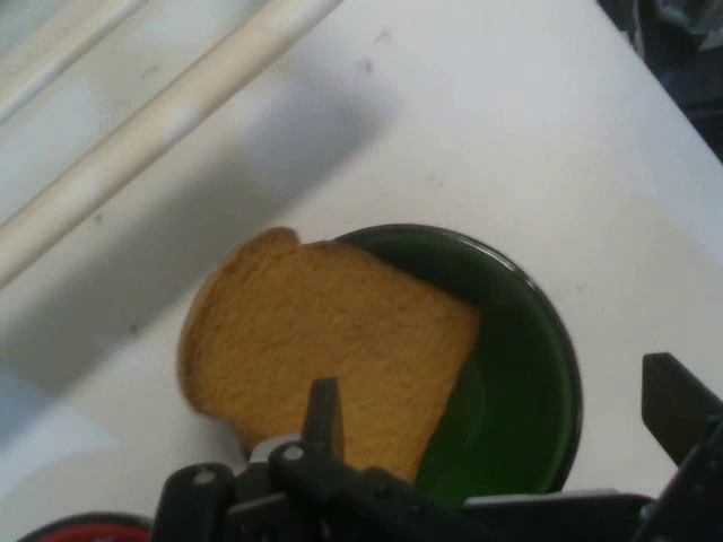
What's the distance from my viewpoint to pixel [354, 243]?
30.5cm, roughly.

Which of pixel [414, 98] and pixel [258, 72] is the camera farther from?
Probably pixel [414, 98].

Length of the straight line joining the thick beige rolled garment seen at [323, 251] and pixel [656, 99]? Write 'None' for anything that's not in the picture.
None

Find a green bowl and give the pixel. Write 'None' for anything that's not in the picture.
[525, 360]

